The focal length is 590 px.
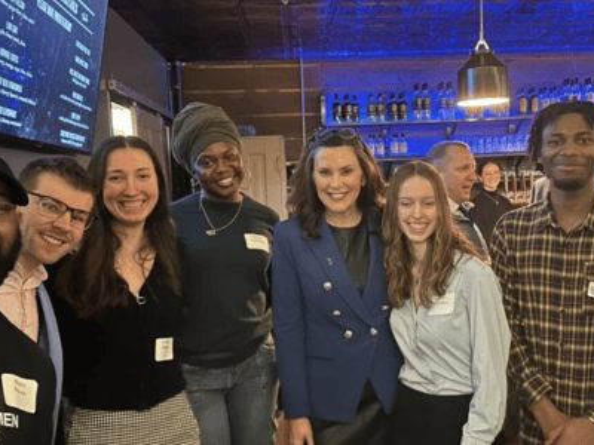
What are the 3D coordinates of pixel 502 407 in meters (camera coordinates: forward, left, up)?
(1.82, -0.65, -0.58)

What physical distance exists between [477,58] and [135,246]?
2840 millimetres

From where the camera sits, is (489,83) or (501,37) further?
(501,37)

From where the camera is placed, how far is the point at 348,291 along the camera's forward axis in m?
2.05

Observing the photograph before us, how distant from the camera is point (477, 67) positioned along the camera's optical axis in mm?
3930

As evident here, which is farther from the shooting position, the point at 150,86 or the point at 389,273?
the point at 150,86

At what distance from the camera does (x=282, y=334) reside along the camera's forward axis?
2.11 meters

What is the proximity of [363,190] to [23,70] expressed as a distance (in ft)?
5.50

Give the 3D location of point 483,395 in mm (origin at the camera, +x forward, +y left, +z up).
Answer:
(1813, -583, -542)

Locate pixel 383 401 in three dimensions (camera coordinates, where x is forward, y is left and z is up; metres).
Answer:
(2.03, -0.30, -0.62)

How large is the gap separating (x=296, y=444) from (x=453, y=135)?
5.56m

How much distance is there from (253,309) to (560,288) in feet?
3.96

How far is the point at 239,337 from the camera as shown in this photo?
94.7 inches

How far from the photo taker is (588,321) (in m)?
1.86

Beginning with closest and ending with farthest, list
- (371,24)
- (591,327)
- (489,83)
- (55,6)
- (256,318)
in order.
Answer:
(591,327) → (256,318) → (55,6) → (489,83) → (371,24)

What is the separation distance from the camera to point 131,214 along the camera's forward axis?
2.07 m

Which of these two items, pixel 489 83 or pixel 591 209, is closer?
pixel 591 209

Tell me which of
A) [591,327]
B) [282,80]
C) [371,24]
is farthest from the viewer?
[282,80]

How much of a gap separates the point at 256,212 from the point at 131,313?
0.94m

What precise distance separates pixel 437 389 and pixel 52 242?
1263 millimetres

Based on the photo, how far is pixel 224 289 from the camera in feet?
7.91

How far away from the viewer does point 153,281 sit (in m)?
2.05

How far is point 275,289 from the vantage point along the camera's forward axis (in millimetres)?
2162
